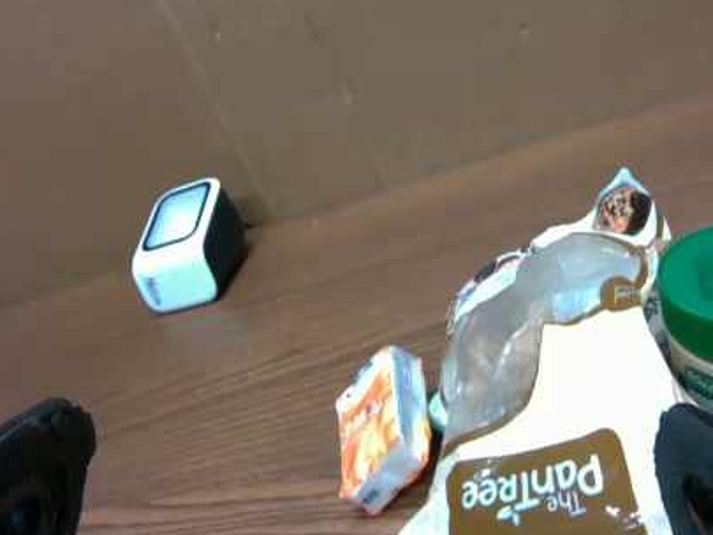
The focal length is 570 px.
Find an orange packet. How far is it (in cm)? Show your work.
Location: (382, 417)
Endpoints: (380, 349), (387, 504)
Apparent size = √((387 - 380)² + (504 - 349)²) = 155 px
Real size ≈ 8.1 cm
Depth = focal length × real size / apparent size = 570 × 8.1 / 155 = 29.8 cm
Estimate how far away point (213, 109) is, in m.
0.644
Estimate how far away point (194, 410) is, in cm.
43.2
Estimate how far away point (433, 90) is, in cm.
59.4
